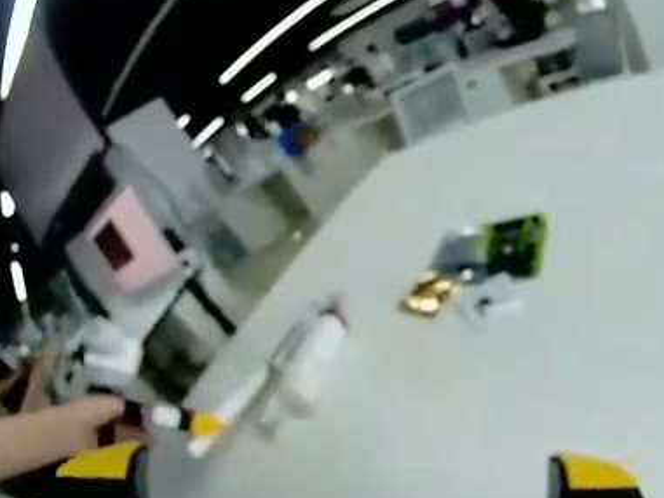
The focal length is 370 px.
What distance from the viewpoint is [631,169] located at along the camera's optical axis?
1.257ft

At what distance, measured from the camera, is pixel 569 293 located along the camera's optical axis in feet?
0.990

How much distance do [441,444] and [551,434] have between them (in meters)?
0.089

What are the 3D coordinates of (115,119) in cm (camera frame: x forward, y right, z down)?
(409.2, -284.6, -178.5)

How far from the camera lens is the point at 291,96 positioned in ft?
16.573

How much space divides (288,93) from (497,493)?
216.54 inches

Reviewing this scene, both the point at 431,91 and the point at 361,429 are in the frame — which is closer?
the point at 361,429

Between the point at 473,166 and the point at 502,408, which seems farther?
the point at 473,166

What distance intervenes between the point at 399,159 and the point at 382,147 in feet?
5.563

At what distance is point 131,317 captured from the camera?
0.770m

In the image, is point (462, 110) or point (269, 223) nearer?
point (462, 110)

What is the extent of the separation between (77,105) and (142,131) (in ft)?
14.789

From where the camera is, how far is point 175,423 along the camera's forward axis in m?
0.342

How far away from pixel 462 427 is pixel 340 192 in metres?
2.865

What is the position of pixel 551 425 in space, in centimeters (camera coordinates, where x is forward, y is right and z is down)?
(21.0, 15.8, 12.4)

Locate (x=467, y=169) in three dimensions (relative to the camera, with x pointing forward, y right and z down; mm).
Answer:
(713, 276, -167)

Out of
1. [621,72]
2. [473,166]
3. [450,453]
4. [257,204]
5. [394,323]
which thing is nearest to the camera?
[450,453]

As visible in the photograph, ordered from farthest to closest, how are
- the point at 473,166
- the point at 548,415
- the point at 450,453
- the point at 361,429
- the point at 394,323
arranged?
the point at 473,166 > the point at 394,323 > the point at 361,429 > the point at 450,453 > the point at 548,415

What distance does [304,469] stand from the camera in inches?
12.22

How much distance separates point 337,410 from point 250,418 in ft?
0.456

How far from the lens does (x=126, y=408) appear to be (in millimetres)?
327

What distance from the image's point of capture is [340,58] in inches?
184.97

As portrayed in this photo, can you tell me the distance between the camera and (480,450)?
9.09 inches
